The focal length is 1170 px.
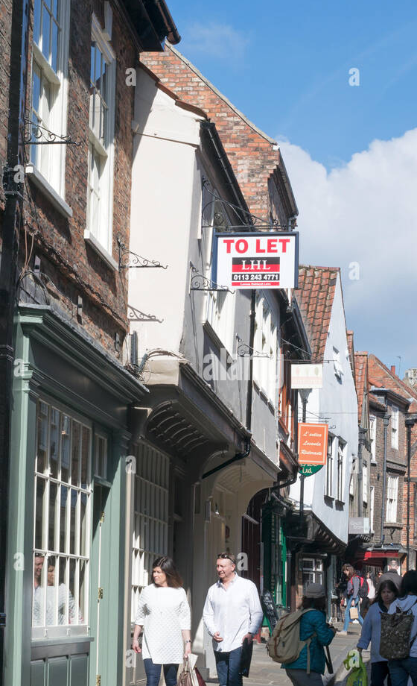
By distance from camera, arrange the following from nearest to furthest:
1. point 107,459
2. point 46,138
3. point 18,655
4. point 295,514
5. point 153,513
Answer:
point 18,655
point 46,138
point 107,459
point 153,513
point 295,514

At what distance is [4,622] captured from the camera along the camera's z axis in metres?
7.81

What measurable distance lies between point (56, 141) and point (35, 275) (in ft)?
3.59

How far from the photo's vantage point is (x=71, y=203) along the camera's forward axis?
1019 centimetres

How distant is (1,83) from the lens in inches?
330

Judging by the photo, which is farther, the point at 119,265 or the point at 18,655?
the point at 119,265

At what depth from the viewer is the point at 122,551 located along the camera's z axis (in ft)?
37.7

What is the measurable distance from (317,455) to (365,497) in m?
17.8

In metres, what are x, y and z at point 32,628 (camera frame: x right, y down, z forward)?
(-1.34, 2.17, 8.87)

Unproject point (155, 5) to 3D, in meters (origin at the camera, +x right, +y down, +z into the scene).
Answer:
(-0.56, -3.55, 12.61)

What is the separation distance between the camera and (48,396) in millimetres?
9267

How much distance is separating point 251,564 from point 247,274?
10898 mm

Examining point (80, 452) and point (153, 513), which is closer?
point (80, 452)

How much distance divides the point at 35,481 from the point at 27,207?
6.72 feet

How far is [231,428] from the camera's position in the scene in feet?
52.9

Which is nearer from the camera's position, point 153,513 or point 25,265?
point 25,265

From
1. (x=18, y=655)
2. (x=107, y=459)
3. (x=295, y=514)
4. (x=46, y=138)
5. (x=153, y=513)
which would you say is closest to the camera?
(x=18, y=655)

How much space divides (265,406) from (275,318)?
2.65 metres

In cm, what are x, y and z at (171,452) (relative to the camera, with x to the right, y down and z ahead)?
(-47, 140, 1508)

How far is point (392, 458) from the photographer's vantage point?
5174 cm

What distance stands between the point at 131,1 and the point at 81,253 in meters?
3.30

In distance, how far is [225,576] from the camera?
39.4 feet

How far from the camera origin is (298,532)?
97.6 feet
